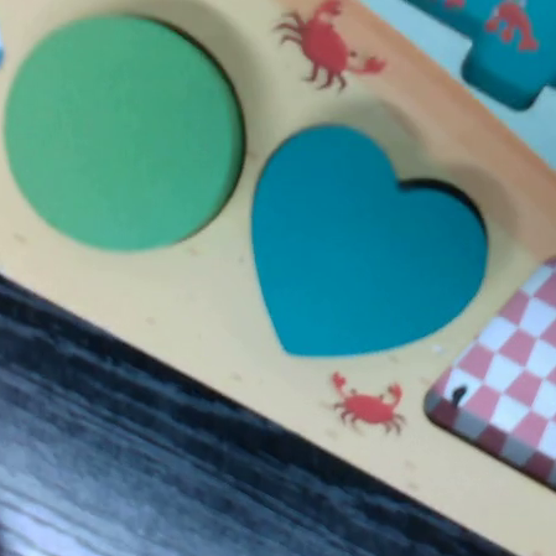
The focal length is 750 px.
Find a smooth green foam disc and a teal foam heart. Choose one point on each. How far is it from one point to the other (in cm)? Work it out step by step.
Smooth green foam disc: pixel (121, 129), depth ~ 7.4 cm
Teal foam heart: pixel (357, 259), depth ~ 7.8 cm
Difference in the image plane ~ 2.6 cm
Depth difference = 7.8 - 7.4 = 0.4 cm
Total distance = sqrt(difference in the image plane**2 + depth difference**2) = sqrt(2.6**2 + 0.4**2) = 2.6 cm
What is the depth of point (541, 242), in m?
0.082
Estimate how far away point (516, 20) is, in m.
0.077
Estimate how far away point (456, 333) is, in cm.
8.2
